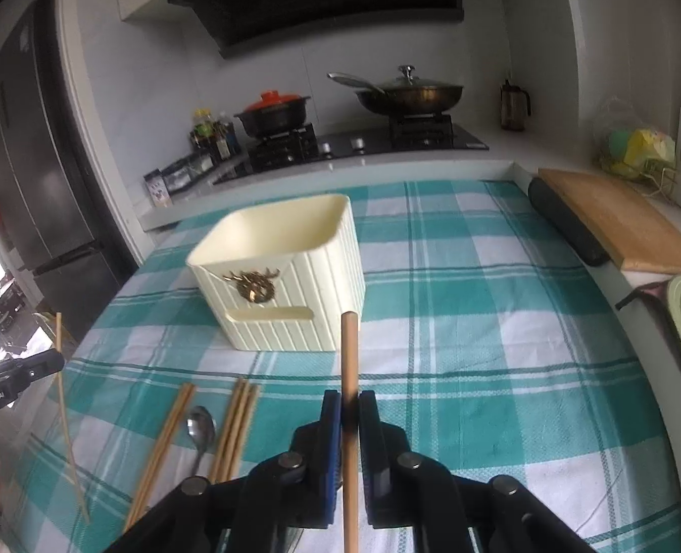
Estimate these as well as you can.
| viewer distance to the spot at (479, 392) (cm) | 24.8 |
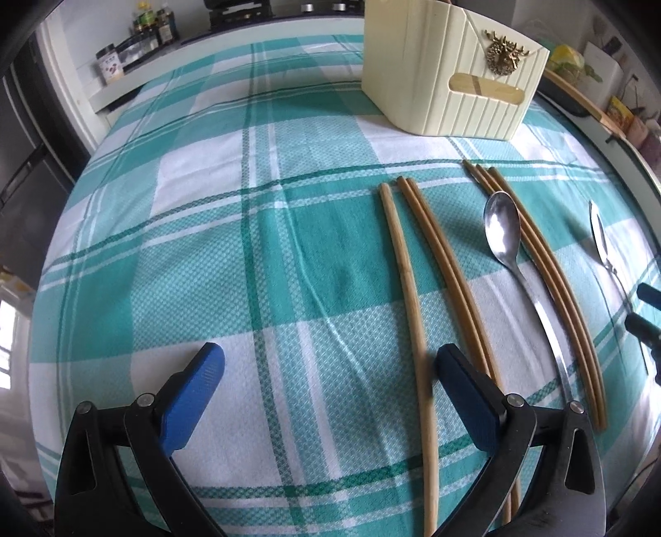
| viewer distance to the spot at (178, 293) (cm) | 12.6 |
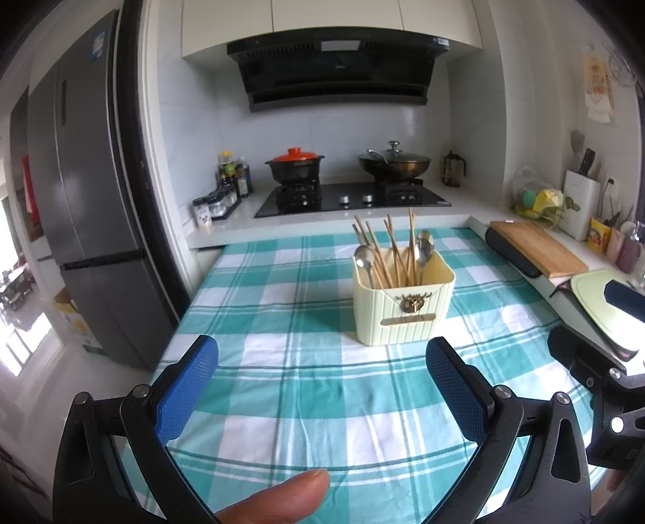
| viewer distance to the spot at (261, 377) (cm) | 37.4 |
